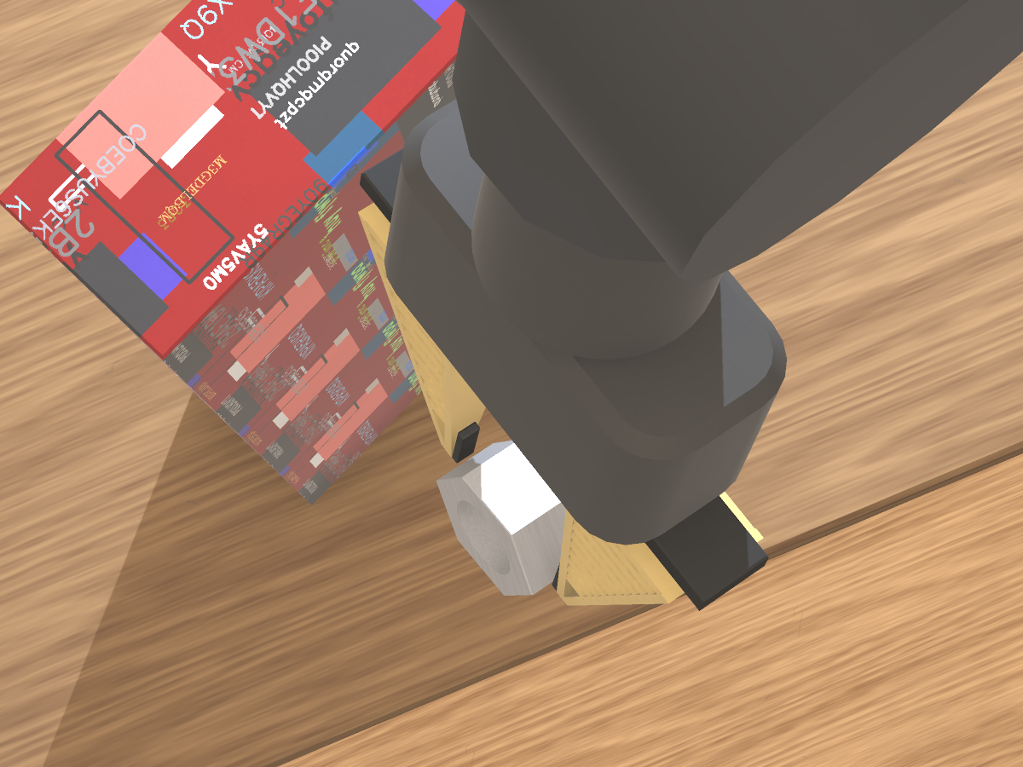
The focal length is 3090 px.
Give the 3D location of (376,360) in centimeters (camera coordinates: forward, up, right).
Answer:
(96.2, 0.7, -4.2)

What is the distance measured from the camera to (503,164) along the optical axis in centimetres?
52.2

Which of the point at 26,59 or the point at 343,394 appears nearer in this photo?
the point at 343,394

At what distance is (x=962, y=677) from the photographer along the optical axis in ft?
6.37

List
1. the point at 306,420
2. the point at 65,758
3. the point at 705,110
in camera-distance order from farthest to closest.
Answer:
1. the point at 65,758
2. the point at 306,420
3. the point at 705,110

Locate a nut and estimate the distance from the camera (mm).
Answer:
[505, 518], 704 mm

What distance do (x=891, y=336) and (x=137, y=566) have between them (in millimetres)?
271

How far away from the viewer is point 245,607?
1061mm

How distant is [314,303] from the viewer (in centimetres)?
83.4

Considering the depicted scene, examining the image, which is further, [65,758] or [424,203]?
[65,758]

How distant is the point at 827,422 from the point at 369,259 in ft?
0.87

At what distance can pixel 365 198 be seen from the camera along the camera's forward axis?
0.79 metres

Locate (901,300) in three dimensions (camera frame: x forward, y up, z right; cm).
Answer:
(106.6, 2.9, 13.4)

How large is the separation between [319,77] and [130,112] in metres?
0.05

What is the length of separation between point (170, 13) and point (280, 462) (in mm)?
209

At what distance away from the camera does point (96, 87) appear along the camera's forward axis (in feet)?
3.58

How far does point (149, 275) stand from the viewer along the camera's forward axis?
2.464ft

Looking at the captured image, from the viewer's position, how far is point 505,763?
194.7 centimetres
